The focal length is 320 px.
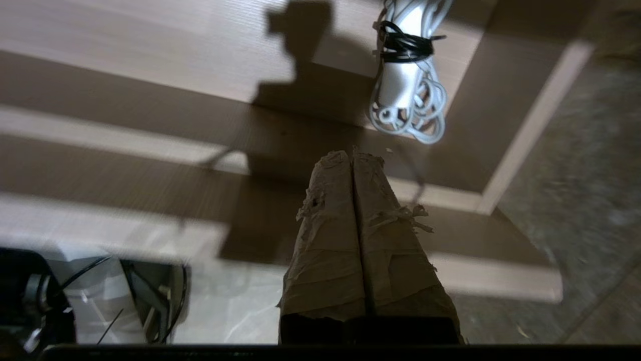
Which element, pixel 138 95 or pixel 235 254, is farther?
pixel 138 95

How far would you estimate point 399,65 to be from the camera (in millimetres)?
307

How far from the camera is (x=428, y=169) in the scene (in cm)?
33.2

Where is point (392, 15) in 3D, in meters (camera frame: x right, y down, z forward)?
(0.062, -0.152, 0.292)

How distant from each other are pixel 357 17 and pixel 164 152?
228 mm

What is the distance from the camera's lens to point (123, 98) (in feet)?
0.999

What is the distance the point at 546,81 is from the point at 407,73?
0.374ft

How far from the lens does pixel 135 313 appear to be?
0.552 metres

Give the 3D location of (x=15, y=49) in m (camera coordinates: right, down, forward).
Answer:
(-0.299, -0.129, 0.309)

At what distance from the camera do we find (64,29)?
302 mm

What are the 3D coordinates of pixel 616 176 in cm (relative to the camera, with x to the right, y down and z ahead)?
(27.7, -0.6, 30.4)

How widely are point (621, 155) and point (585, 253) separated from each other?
0.100 m

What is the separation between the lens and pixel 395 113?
0.339m

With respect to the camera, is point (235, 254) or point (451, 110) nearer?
point (235, 254)

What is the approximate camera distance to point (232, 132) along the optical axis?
0.309 m

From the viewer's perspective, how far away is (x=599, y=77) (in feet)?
1.090

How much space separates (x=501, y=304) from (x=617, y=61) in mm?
299

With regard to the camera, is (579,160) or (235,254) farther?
(579,160)

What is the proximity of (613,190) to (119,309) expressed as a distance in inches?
26.92

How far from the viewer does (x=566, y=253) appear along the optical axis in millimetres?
340

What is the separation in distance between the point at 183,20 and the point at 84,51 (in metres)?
0.104
